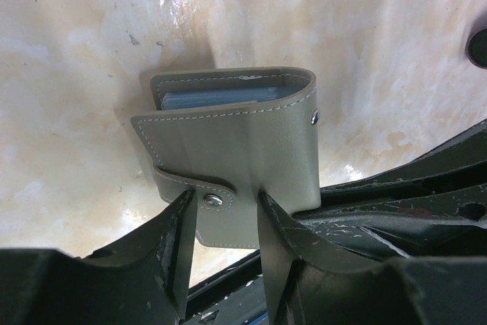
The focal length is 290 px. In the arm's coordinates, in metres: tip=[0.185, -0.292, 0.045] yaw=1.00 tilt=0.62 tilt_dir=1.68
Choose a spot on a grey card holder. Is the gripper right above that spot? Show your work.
Grey card holder: at (230, 150)
Spot straight below the gripper: (224, 200)
Offset right in the image ≈ -0.003 m
Offset up in the image ≈ 0.034 m
Image right, in the arm's axes = (cos(yaw), sin(yaw)) = (cos(1.00), sin(1.00)) = (0.540, 0.841)
Image up, in the arm's axes = (-sin(yaw), cos(yaw)) = (-0.841, 0.540)
Move = offset right * image right + offset up * image up = -0.003 * (0.540, 0.841) + 0.034 * (-0.841, 0.540) = (-0.030, 0.016) m
Target = tip + move = (0.185, -0.292) + (-0.030, 0.016) = (0.155, -0.276) m
Distance to move = sqrt((-0.030)^2 + 0.016^2) = 0.034 m
Lined up (within 0.02 m)? 0.034 >= 0.02, so no
